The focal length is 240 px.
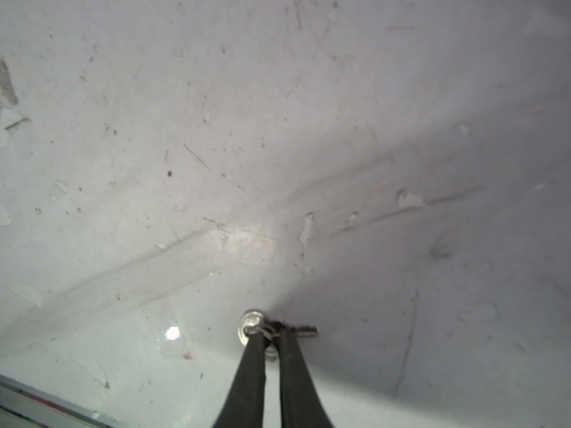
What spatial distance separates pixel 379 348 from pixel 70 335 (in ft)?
0.557

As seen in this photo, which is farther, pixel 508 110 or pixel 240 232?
pixel 240 232

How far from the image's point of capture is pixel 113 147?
9.4 cm

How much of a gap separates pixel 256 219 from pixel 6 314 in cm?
19.4

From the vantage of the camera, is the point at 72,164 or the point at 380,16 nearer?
the point at 380,16

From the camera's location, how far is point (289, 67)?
7.2 cm

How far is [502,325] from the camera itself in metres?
0.079

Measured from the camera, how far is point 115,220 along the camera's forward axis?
0.104 m

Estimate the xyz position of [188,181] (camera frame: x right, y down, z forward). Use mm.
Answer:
(-38, -12, 90)

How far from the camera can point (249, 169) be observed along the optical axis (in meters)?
0.083

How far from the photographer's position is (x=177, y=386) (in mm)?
125

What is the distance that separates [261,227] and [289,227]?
0.035 ft

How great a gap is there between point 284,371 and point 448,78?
0.089 m

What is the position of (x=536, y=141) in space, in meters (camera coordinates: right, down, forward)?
(0.063, -0.017, 0.065)

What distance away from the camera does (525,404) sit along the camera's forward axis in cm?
8.4

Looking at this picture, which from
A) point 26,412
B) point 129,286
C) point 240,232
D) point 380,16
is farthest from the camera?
point 26,412

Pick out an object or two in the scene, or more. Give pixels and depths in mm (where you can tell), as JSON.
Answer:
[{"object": "small silver key", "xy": [303, 330], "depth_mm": 96}, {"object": "ring", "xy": [251, 325]}]

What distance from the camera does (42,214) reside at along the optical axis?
0.378 ft
